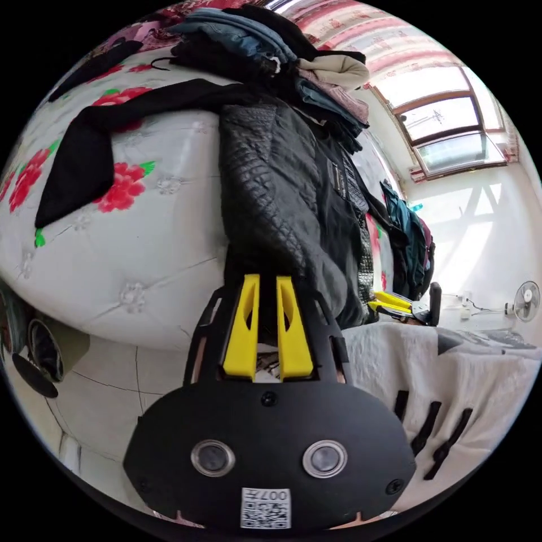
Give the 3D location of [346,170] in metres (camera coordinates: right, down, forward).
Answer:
(0.231, -0.328, 0.398)

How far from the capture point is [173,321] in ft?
0.46

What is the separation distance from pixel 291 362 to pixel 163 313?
13.9 centimetres

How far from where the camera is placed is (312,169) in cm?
28.4

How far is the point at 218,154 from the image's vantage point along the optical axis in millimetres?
188

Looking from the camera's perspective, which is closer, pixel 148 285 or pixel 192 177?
pixel 148 285

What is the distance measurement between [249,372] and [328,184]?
1.237ft

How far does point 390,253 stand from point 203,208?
74.8 cm

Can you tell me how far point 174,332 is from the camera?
141 millimetres

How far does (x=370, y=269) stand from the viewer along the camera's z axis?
0.37 m

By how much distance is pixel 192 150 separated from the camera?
0.542 ft

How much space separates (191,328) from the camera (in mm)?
151

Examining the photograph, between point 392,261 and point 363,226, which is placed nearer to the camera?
point 363,226

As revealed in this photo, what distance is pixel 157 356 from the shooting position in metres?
0.13

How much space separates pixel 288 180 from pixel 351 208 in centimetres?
19.1

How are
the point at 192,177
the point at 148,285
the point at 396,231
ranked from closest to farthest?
the point at 148,285, the point at 192,177, the point at 396,231

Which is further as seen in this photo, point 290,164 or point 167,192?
point 290,164

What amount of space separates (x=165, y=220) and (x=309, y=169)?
28.5 cm

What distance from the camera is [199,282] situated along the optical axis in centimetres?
16.0

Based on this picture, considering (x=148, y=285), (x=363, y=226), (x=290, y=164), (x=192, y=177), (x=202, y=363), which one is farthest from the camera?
(x=363, y=226)

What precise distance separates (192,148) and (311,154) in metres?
0.27

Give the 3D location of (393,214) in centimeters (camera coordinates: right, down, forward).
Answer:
(64.2, -32.3, 66.0)

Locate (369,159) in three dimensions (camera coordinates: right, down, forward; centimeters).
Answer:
(60.5, -72.1, 71.5)
